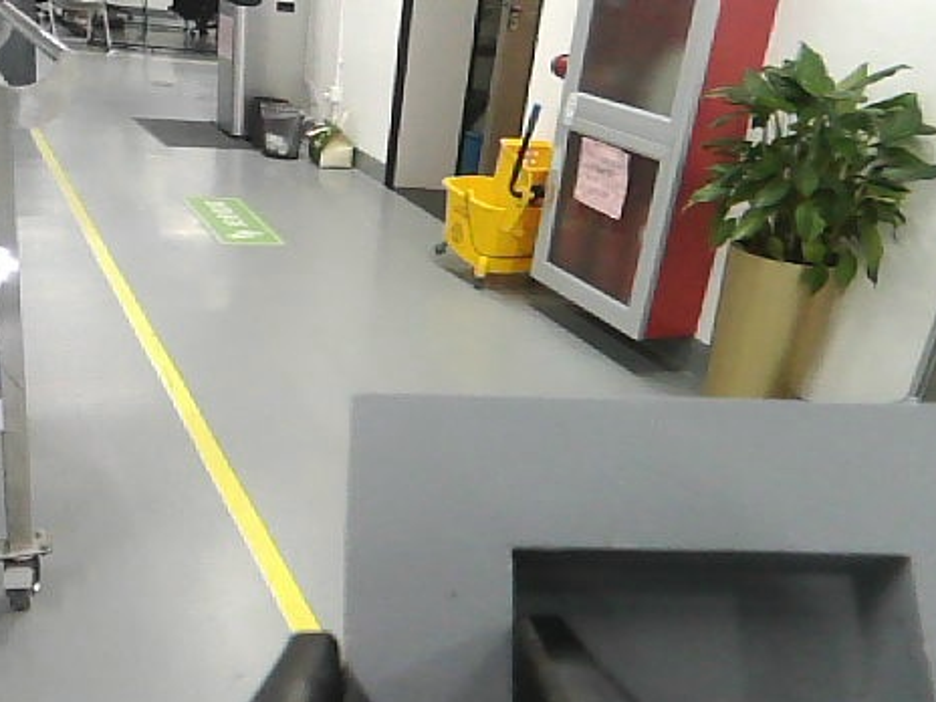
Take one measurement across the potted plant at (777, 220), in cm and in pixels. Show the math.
Physical size ≈ 50.1 cm
Edge pixels: (692, 196), (881, 251)
Apparent size = √((881 - 692)² + (251 - 196)²) = 197 px
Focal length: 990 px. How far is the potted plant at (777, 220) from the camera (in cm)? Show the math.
Distance = focal length · physical size / apparent size = 990 · 50.1 / 197 = 251.8 cm
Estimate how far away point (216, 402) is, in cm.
267.4
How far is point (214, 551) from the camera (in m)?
2.019
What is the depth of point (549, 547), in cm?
12.5
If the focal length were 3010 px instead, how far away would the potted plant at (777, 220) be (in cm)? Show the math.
Distance = focal length · physical size / apparent size = 3010 · 50.1 / 197 = 765.5 cm
